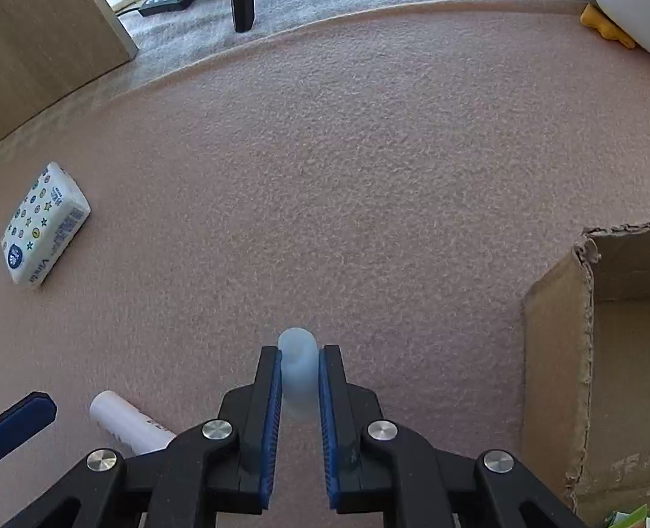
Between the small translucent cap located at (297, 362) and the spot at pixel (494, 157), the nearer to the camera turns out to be the small translucent cap located at (297, 362).
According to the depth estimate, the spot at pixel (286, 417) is 14.9cm from the camera.
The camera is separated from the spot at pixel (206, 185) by 19.6cm.
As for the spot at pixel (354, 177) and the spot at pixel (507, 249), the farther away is the spot at pixel (354, 177).
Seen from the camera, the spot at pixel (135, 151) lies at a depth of 22.2cm.
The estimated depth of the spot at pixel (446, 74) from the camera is 18.1cm.
